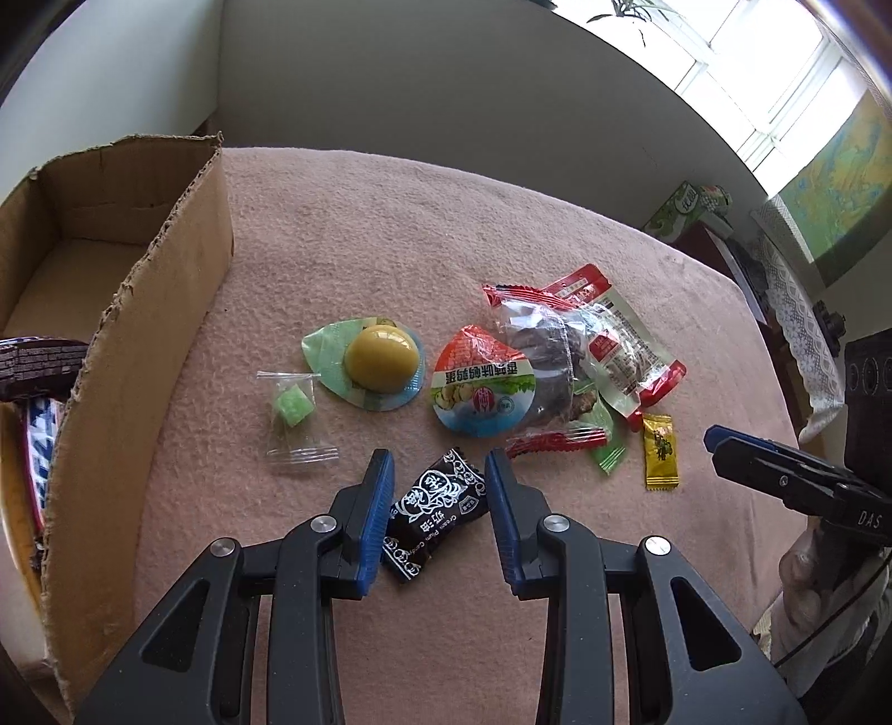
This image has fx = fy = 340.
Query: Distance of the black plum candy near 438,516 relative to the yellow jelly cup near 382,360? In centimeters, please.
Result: I get 6.1 cm.
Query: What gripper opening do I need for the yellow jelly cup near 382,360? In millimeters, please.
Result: It's about 28 mm across.
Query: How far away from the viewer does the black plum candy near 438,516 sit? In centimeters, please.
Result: Close to 11.0 cm.
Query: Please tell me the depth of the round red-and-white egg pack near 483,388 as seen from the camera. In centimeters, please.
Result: Around 13.3 cm.
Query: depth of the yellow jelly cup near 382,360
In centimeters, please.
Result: The yellow jelly cup near 382,360 sits about 12.9 cm away.
